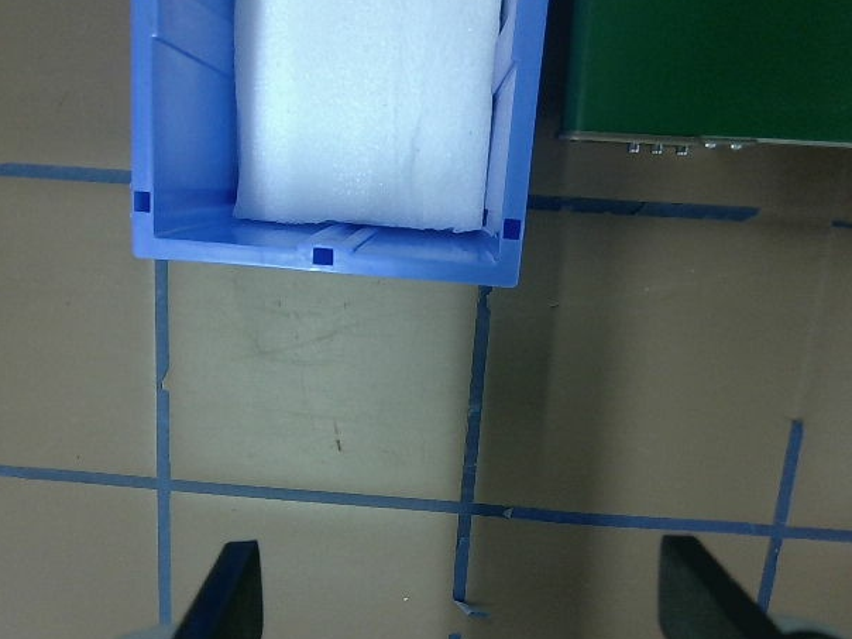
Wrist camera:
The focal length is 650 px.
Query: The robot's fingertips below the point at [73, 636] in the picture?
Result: no
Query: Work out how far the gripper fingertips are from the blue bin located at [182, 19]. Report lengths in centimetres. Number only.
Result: 31.4
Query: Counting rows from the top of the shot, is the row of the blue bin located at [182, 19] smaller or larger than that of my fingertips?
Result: smaller
